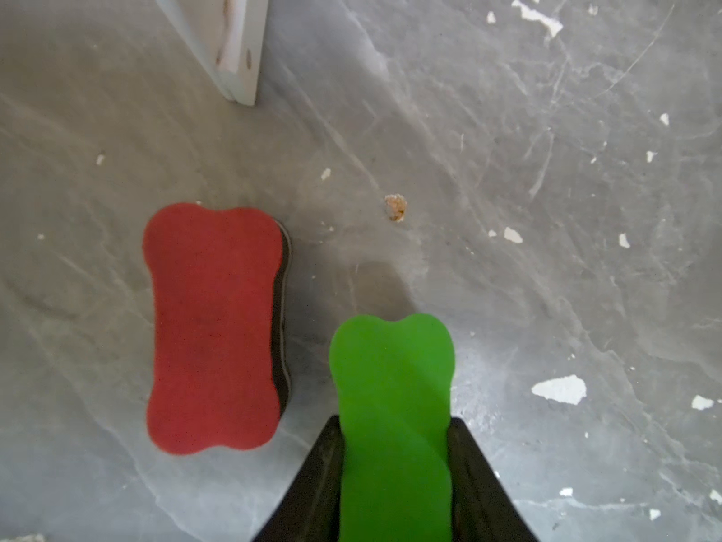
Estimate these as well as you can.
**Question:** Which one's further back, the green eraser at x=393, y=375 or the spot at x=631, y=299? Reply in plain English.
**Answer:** The spot at x=631, y=299, it's more distant.

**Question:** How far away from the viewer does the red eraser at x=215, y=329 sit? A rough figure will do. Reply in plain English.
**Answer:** Around 10 centimeters.

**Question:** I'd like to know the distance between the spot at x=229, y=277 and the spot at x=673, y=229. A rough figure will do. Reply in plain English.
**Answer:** Looks like 19 centimeters.

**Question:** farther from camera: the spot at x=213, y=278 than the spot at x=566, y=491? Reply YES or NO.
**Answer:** NO

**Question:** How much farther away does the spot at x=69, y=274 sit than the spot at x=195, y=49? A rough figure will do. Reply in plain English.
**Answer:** By about 3 centimeters.

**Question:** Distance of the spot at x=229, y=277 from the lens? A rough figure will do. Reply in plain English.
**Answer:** 10 centimeters from the camera.

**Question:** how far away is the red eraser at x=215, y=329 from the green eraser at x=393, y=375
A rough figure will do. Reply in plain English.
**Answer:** It's about 6 centimeters.

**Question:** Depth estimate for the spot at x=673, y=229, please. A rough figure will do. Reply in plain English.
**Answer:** Somewhere near 13 centimeters.

